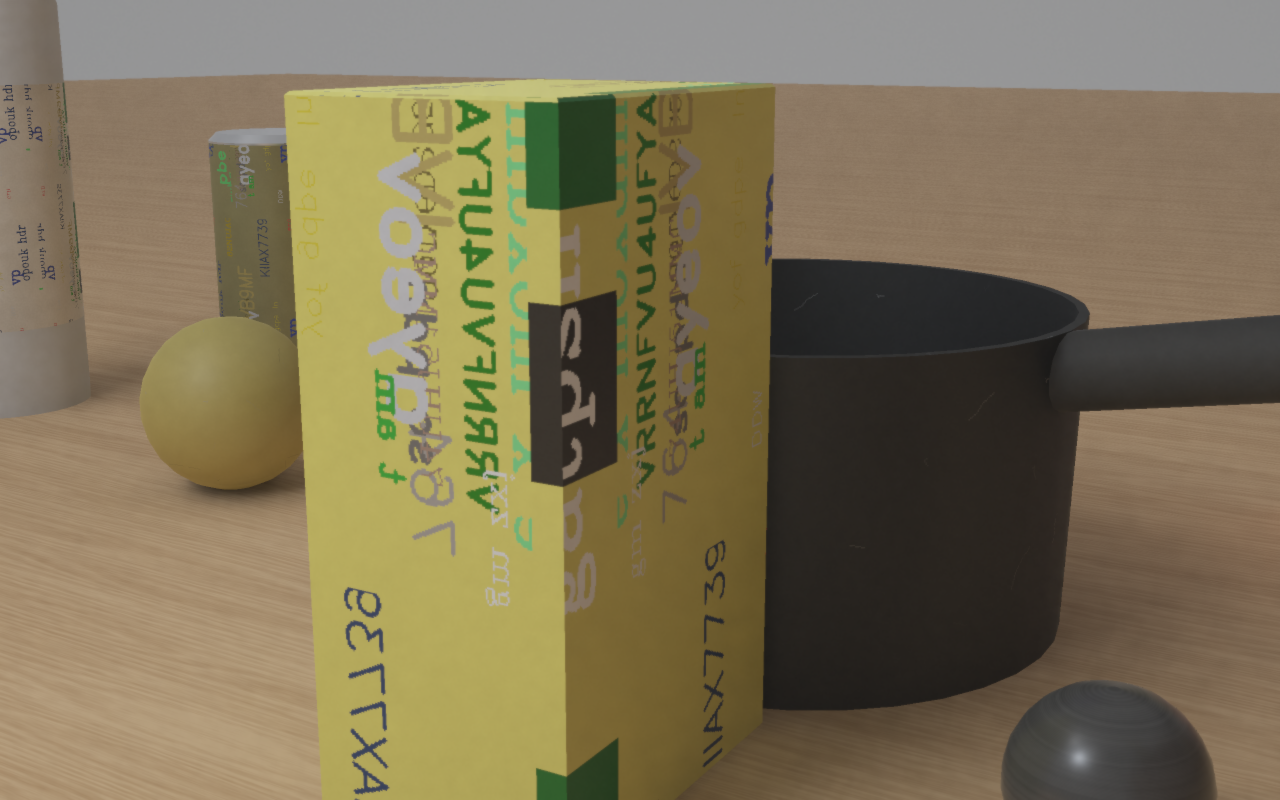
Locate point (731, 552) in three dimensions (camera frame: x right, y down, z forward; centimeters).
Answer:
(2.2, 3.6, 36.2)

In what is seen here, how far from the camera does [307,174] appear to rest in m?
0.308

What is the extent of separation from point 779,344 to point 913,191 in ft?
3.933

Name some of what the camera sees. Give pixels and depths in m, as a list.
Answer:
- ball (224, 403): 0.556 m

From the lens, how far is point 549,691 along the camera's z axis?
0.304 metres

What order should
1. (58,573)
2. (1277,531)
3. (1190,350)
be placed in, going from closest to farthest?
(1190,350), (58,573), (1277,531)

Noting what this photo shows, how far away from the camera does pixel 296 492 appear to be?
0.587 metres

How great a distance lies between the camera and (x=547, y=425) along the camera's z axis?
291 millimetres

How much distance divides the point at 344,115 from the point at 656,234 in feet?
0.219

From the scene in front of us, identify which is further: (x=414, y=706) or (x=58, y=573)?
(x=58, y=573)

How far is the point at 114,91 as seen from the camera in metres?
4.521

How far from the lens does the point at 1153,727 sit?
300mm

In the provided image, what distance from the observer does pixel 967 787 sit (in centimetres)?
35.8

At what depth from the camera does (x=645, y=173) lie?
0.305m

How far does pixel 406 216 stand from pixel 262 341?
0.951ft

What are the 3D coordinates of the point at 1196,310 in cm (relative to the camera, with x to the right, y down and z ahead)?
(35.5, -5.7, 97.1)

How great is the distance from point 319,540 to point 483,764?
59 mm

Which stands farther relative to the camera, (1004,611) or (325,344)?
(1004,611)
